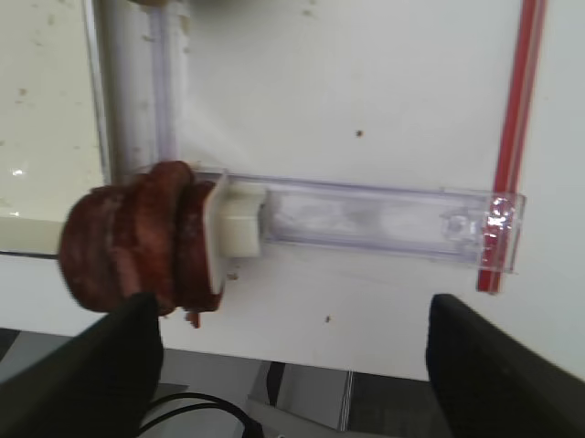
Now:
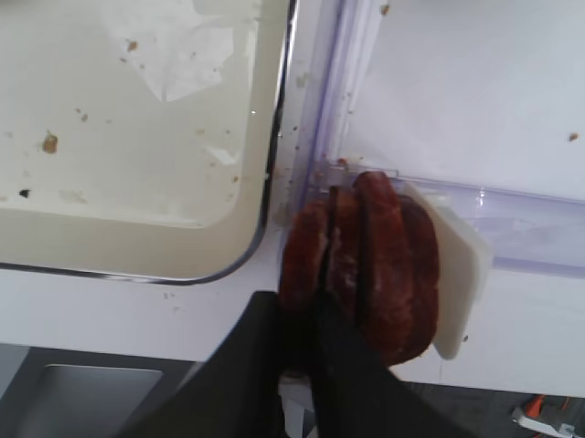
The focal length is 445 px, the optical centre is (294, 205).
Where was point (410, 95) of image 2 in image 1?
[222, 110]
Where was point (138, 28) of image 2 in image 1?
[28, 80]
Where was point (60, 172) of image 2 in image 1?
out of view
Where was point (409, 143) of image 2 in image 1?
[230, 147]
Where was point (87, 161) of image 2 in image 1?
[7, 175]
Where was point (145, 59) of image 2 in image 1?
[35, 100]
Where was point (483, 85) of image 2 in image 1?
[274, 98]
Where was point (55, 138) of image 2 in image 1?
out of view
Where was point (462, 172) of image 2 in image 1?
[277, 168]
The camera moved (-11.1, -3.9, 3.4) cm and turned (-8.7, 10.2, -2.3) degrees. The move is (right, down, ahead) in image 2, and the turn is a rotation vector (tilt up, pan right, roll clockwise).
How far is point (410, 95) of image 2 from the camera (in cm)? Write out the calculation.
Match in image 1: (222, 110)
Lens distortion: small
Corrected for the turn = (222, 110) rotated by (8.7, -10.2, 2.3) degrees = (137, 25)
Parallax in x = 137 - 410 = -273 px
Pixels from centre = 137 - 294 = -157 px
Depth = (focal length * move right - pixels from centre * move ahead) / parallax = (445 * (-11.1) - (-157) * 3.4) / (-273) = (-4939.5 - (-533.8)) / (-273) = -4405.7 / (-273) = 16.1 cm
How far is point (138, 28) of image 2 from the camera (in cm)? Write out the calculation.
Match in image 1: (28, 80)
Lens distortion: small
Corrected for the turn = (28, 80) rotated by (8.7, -10.2, 2.3) degrees = (-109, -36)
Parallax in x = -109 - 138 = -247 px
Pixels from centre = -109 - 294 = -403 px
Depth = (focal length * move right - pixels from centre * move ahead) / parallax = (445 * (-11.1) - (-403) * 3.4) / (-247) = (-4939.5 - (-1370.2)) / (-247) = -3569.3 / (-247) = 14.5 cm
